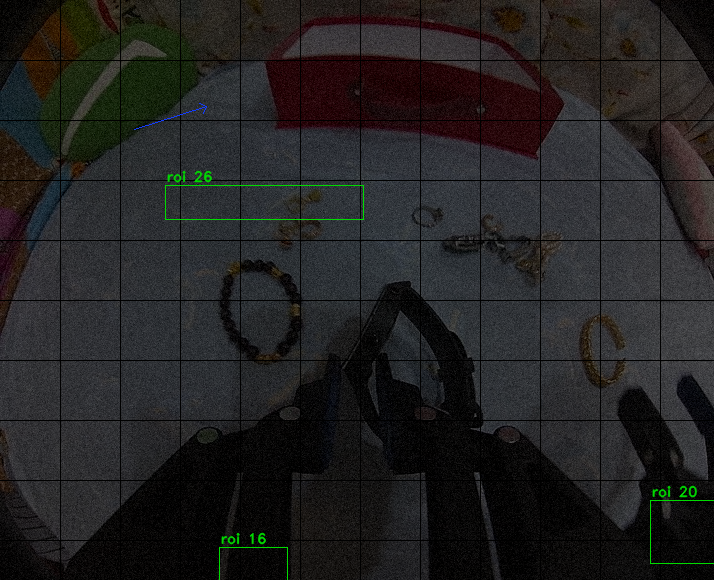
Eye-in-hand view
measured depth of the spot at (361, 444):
0.129 metres
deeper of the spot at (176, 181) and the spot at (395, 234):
the spot at (176, 181)
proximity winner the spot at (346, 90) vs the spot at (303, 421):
the spot at (303, 421)
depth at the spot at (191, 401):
0.135 metres
